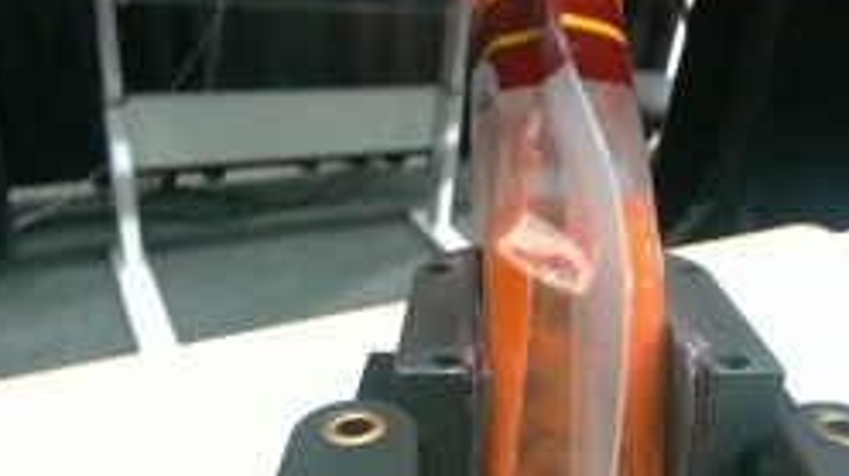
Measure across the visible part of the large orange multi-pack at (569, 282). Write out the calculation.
Actual span ≈ 1.9 cm
Endpoints: (485, 290), (659, 275)
Span in the image = √((659 - 485)² + (290 - 275)²) = 175 px
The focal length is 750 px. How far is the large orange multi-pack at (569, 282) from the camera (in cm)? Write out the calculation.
Depth = focal length × actual span / span in the image = 750 × 1.9 / 175 = 8.1 cm
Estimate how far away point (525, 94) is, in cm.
8.1
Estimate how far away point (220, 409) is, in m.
0.336
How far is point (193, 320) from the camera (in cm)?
149.9
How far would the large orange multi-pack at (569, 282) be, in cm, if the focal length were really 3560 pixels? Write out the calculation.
Depth = focal length × actual span / span in the image = 3560 × 1.9 / 175 = 38.7 cm
